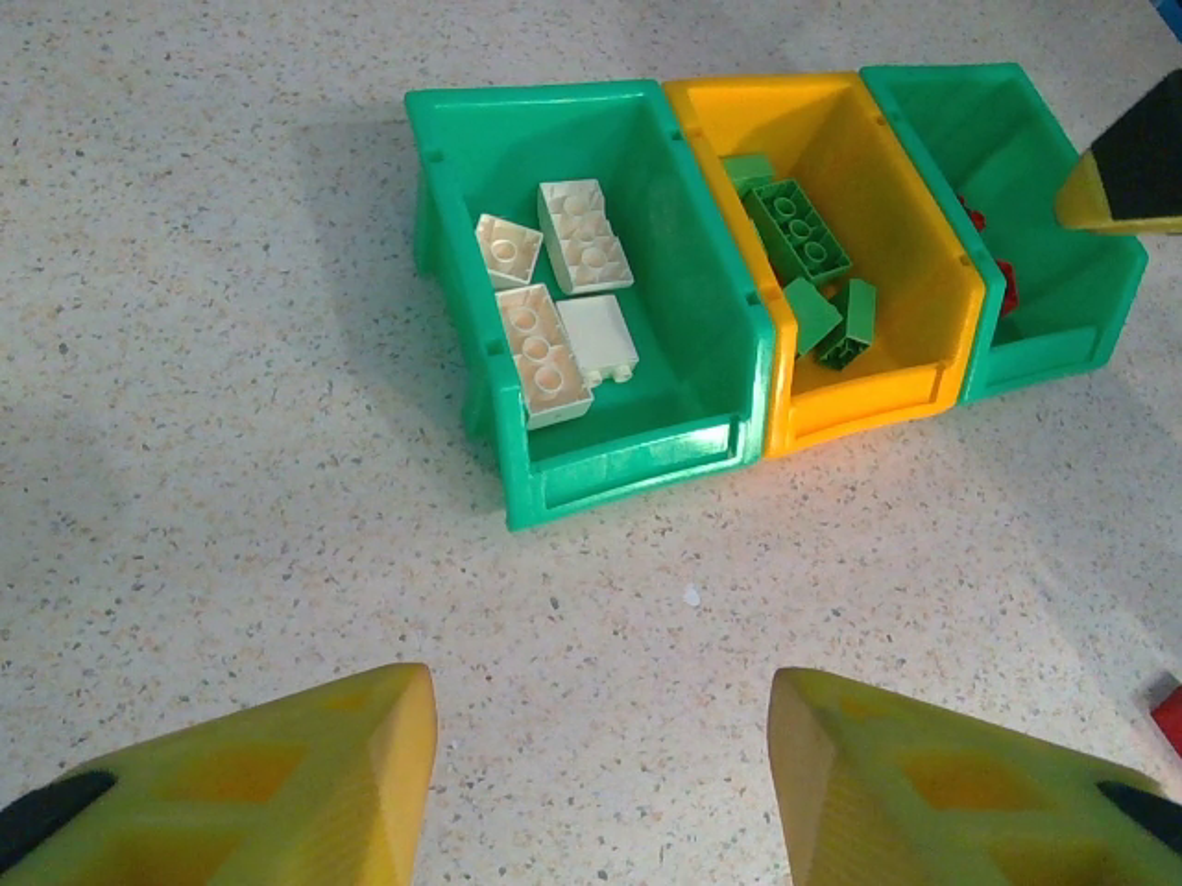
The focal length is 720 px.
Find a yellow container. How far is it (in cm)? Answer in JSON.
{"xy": [815, 124], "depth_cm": 38.9}
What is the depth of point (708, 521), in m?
0.34
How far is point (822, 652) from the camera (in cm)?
33.0
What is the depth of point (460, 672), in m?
0.29
